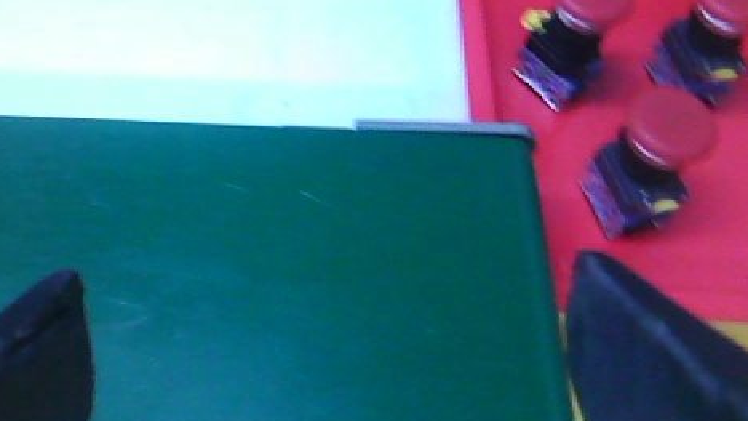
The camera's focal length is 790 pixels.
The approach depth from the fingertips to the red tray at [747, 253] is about 0.240 m.
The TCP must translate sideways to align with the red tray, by 0.202 m to the right.
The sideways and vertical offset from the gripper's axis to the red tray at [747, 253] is 0.202 m to the right and 0.132 m down.
